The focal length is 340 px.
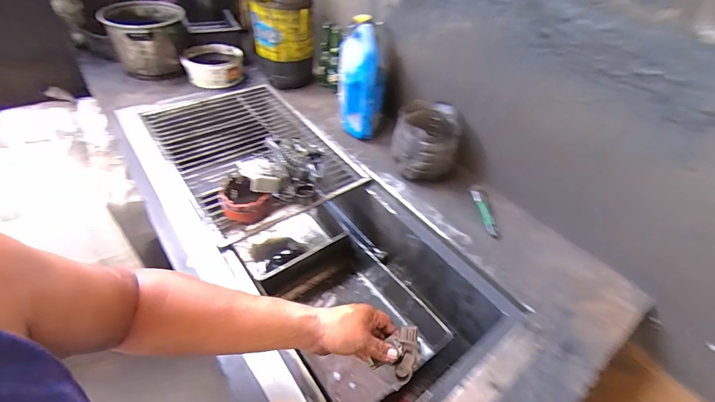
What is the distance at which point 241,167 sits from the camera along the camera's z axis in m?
0.788

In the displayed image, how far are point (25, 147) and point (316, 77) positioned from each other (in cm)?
99.3

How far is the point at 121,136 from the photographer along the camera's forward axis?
0.967 metres

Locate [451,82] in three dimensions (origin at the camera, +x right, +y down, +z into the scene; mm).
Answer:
(241, -305, 874)

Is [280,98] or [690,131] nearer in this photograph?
[690,131]

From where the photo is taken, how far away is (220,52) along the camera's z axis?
1236mm

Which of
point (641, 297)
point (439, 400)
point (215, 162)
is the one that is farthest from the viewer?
point (215, 162)

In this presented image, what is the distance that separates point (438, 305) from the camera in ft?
2.941

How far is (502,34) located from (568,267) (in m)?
0.523

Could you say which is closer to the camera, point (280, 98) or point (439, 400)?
point (439, 400)

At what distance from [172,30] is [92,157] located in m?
0.514

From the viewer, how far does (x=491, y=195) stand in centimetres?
85.8

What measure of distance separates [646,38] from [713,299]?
1.605ft

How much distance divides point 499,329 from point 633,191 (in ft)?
1.201

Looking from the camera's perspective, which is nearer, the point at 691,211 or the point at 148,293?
the point at 148,293

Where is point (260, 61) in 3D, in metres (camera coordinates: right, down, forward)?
(-0.363, -0.520, 1.271)

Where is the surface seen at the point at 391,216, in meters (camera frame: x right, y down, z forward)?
(0.090, 0.040, 0.893)

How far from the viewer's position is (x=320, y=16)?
1099mm

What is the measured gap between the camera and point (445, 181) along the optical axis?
3.011 feet

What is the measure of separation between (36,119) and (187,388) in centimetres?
111.3

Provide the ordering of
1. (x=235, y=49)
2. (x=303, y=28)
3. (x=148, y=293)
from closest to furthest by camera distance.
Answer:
(x=148, y=293), (x=303, y=28), (x=235, y=49)

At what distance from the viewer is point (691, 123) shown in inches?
21.52

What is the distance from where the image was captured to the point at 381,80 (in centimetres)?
92.6
